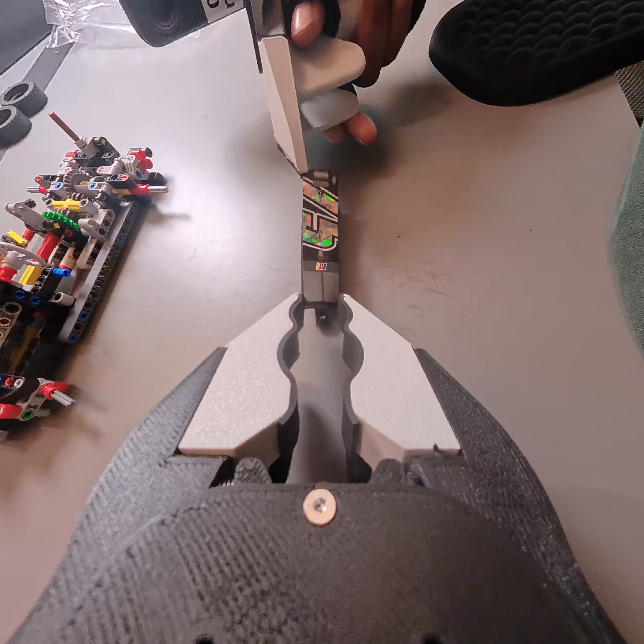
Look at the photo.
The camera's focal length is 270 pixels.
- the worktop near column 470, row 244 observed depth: 174mm
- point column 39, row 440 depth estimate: 168mm
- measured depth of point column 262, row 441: 66mm
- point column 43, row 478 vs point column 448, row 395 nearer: point column 448, row 395
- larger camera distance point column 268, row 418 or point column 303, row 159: point column 303, row 159
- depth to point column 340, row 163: 215mm
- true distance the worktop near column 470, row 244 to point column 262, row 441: 173mm
